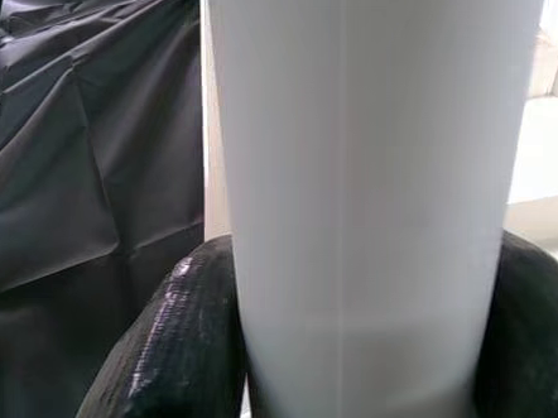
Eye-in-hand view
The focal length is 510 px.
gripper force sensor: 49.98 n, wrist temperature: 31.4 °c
Prompt: How far away does the spot at pixel (283, 390) sit from the point where this was shot?
Response: 6.8 centimetres.

Prompt: What's the z-distance of the spot at pixel (290, 168) from the camera?
Response: 5.6 centimetres.

Prompt: please estimate depth for the spot at pixel (537, 292)
Response: 6.3 centimetres.

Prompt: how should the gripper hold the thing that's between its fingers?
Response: gently, without squeezing too hard

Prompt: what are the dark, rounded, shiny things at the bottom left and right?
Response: the gripper's fingers

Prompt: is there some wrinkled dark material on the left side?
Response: yes, there is

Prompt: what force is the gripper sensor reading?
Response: the gripper force sensor reads 49.98 n.

Prompt: How far is the spot at (370, 158) from me, looking through this camera?
Response: 5.3 centimetres.

